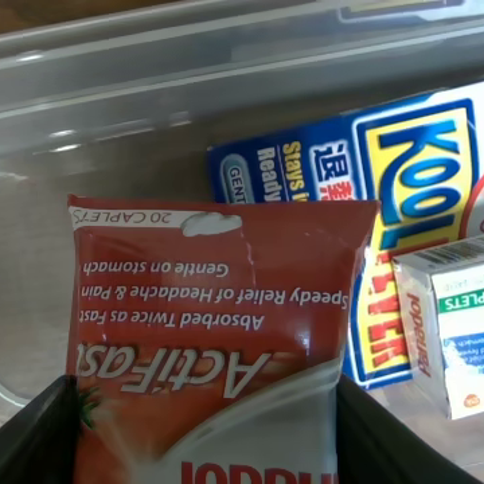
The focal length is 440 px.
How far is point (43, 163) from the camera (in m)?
0.169
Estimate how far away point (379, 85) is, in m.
0.170
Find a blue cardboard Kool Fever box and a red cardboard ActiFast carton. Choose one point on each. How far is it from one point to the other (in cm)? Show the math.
Blue cardboard Kool Fever box: pixel (429, 160), depth ~ 14.1 cm
Red cardboard ActiFast carton: pixel (214, 309), depth ~ 8.2 cm
Gap across the image ~ 8.3 cm
Depth gap = 14.1 - 8.2 = 5.9 cm
Total distance = sqrt(gap across the image**2 + depth gap**2) = sqrt(8.3**2 + 5.9**2) = 10.2 cm
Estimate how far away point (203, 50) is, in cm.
16.6
